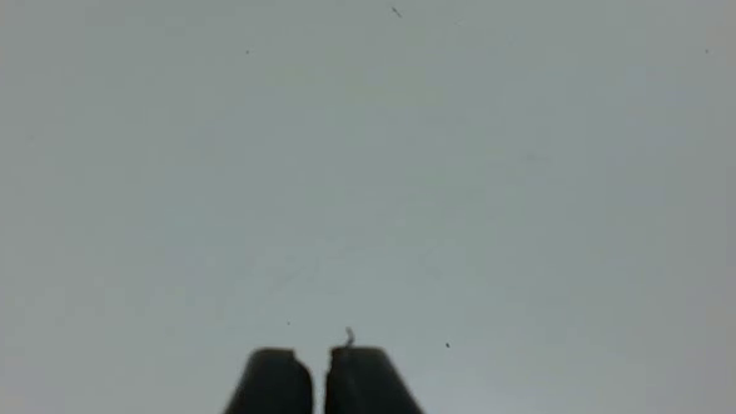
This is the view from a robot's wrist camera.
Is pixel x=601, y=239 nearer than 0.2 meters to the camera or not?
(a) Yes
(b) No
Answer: b
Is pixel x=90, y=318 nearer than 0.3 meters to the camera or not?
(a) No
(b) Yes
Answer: a
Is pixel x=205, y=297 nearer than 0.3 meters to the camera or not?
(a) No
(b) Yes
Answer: a
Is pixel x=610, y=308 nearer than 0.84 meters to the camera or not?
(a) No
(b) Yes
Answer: b
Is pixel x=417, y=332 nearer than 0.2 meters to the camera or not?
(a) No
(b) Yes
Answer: a
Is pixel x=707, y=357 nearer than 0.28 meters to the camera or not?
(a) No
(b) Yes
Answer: a
